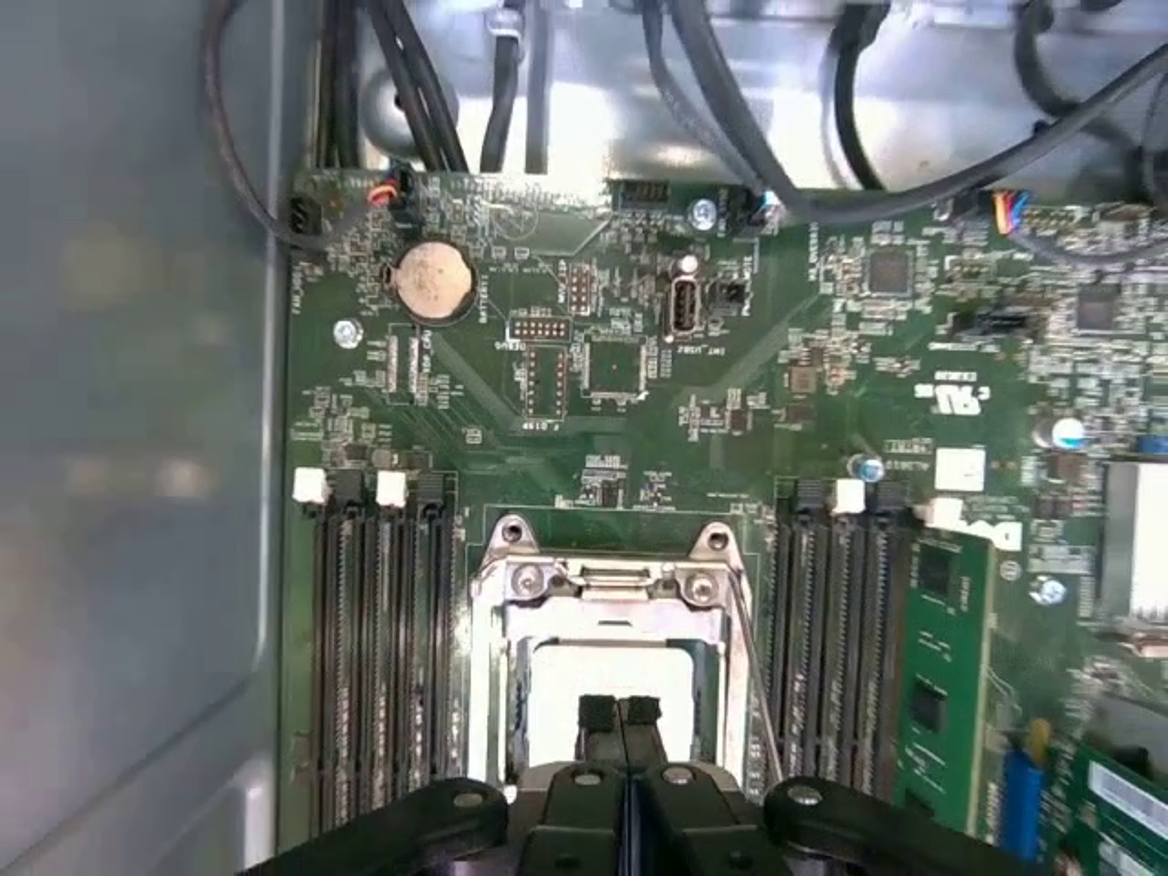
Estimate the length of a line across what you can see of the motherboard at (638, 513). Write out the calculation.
True size ≈ 23.1 cm
Endpoints: (287, 509), (1150, 519)
Size in the image = √((1150 - 287)² + (519 - 509)²) = 863 px
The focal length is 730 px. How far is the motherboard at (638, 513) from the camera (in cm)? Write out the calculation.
Distance = focal length × true size / size in the image = 730 × 23.1 / 863 = 19.5 cm
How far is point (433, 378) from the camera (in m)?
0.196
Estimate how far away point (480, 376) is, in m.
0.196
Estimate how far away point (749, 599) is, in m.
0.197
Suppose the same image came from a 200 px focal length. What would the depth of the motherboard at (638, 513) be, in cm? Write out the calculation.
Distance = focal length × true size / size in the image = 200 × 23.1 / 863 = 5.4 cm
